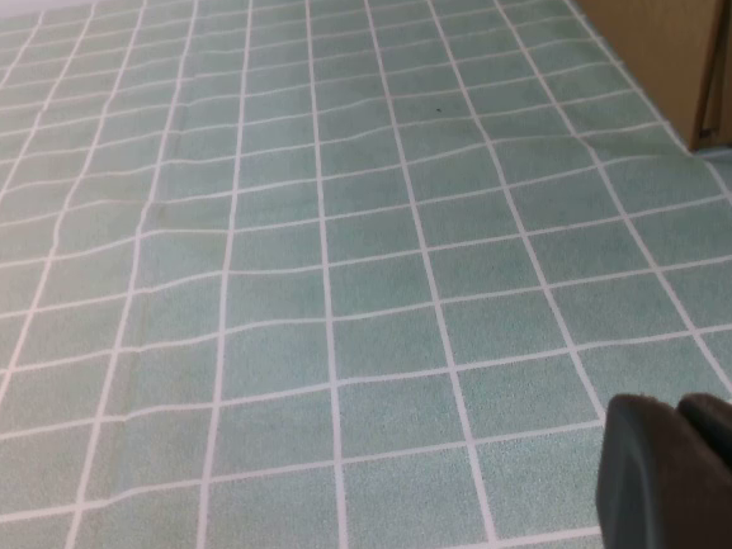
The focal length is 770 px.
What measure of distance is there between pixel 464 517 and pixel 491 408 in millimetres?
47

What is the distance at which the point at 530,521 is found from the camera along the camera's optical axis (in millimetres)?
248

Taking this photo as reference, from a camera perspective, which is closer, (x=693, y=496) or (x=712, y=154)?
(x=693, y=496)

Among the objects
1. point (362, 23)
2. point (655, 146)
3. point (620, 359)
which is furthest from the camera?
point (362, 23)

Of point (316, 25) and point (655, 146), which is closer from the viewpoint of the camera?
point (655, 146)

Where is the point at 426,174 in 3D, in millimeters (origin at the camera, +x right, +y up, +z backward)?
(33, 54, -414)

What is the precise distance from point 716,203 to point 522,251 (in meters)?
0.096

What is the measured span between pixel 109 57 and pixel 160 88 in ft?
0.267

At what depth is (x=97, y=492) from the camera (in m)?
0.278

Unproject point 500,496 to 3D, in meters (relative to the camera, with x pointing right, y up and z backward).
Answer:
(0.045, -0.074, -0.256)

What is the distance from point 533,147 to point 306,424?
21.5 cm

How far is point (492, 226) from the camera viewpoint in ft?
1.219

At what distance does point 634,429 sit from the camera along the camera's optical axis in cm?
10.3

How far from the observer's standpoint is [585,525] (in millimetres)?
245

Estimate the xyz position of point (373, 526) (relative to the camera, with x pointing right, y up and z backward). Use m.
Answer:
(0.003, -0.084, -0.253)

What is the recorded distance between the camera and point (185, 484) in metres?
0.276

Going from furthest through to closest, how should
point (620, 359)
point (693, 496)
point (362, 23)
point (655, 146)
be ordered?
1. point (362, 23)
2. point (655, 146)
3. point (620, 359)
4. point (693, 496)

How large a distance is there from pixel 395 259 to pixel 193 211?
122 millimetres

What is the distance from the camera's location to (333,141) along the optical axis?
0.454 m

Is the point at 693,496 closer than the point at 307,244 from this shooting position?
Yes

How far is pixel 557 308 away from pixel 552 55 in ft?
0.804

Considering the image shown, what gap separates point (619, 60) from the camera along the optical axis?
483 mm

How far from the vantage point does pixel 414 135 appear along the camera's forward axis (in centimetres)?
44.8
